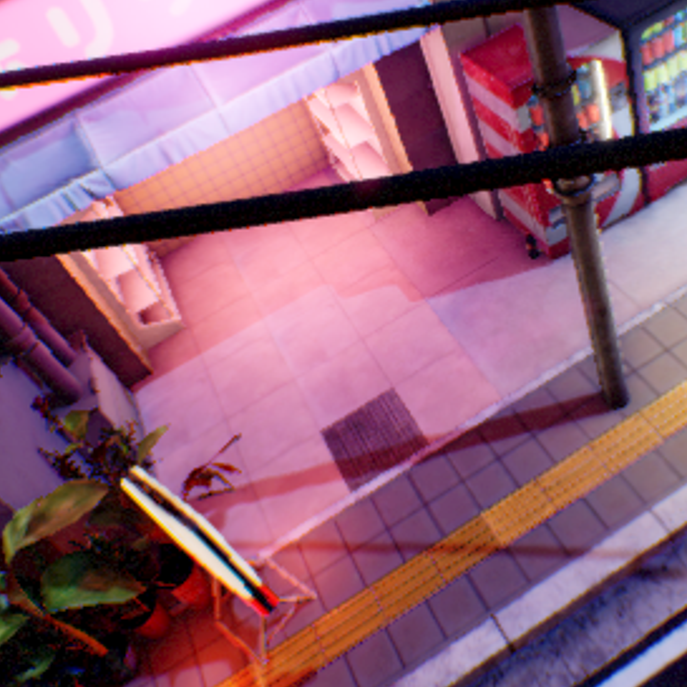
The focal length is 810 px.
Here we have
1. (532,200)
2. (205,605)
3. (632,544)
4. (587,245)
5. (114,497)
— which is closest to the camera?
(587,245)

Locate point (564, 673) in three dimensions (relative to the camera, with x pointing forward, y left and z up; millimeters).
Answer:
(5718, -1539, -2203)

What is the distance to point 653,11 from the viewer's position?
20.8 ft

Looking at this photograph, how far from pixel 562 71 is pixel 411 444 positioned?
3731mm

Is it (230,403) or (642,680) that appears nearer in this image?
(642,680)

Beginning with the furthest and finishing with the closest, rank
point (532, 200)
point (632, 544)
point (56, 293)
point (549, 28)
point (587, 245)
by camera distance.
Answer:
point (56, 293), point (532, 200), point (632, 544), point (587, 245), point (549, 28)

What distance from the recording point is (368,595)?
6377 millimetres

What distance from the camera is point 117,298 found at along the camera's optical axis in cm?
853

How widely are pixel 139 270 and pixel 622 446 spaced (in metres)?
5.03

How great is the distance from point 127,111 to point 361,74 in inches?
98.9

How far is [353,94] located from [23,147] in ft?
10.7

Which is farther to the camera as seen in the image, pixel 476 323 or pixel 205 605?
pixel 476 323

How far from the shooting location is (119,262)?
8532 millimetres

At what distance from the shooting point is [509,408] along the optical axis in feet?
22.8

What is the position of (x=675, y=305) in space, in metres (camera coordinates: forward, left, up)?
(6.97, -2.98, 0.36)

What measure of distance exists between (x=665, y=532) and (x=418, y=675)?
2.00m

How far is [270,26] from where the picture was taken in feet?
21.6

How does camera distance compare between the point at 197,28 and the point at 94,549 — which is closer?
the point at 94,549

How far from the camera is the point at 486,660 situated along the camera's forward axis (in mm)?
5796

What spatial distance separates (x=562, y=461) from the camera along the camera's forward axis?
6.45m

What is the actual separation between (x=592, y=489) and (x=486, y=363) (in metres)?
1.57

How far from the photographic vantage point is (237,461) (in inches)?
301

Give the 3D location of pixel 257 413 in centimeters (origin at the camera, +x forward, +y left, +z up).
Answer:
(793, 78, -61)
